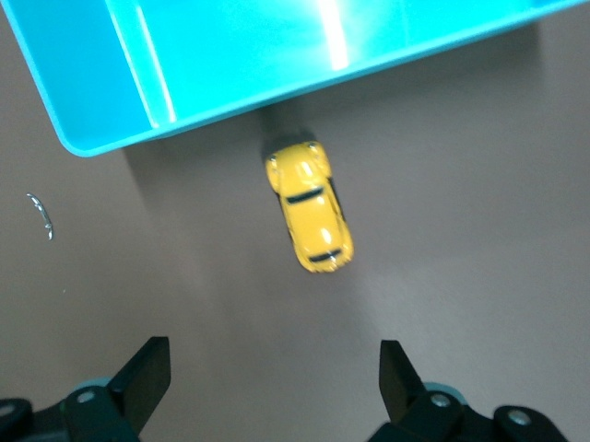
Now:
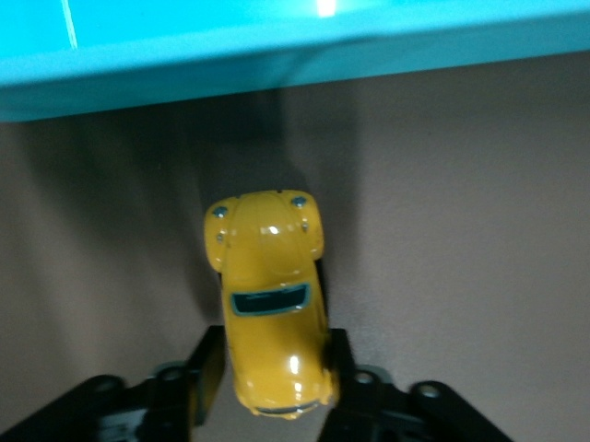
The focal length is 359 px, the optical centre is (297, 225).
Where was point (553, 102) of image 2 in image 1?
[445, 76]
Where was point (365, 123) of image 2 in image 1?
[342, 107]
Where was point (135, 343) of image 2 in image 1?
[234, 252]
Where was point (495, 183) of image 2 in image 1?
[422, 127]
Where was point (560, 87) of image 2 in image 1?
[448, 67]
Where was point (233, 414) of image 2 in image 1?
[295, 289]
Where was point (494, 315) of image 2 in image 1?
[439, 206]
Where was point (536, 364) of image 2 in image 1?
[472, 233]
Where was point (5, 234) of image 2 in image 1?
[161, 199]
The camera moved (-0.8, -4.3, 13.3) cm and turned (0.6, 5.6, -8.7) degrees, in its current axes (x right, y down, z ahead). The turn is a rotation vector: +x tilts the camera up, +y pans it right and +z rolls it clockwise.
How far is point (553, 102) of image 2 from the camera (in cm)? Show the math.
Same point in image 1: (445, 76)
Lens distortion: small
Without the rotation = (445, 76) rotated by (-0.6, -5.6, 8.7) degrees = (424, 106)
Disparity in x = 424 - 553 = -129 px
Pixels from centre = 424 - 297 = 127 px
Depth = (focal length · move right - pixels from centre · move ahead) / disparity = (359 · (-0.8) - 127 · 13.3) / (-129) = (-287.2 - 1689.1) / (-129) = -1976.3 / (-129) = 15.3 cm
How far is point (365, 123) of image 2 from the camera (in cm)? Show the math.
Same point in image 1: (342, 107)
Lens distortion: small
Without the rotation = (342, 107) rotated by (-0.6, -5.6, 8.7) degrees = (323, 118)
Disparity in x = 323 - 365 = -42 px
Pixels from centre = 323 - 297 = 26 px
Depth = (focal length · move right - pixels from centre · move ahead) / disparity = (359 · (-0.8) - 26 · 13.3) / (-42) = (-287.2 - 345.8) / (-42) = -633 / (-42) = 15.1 cm
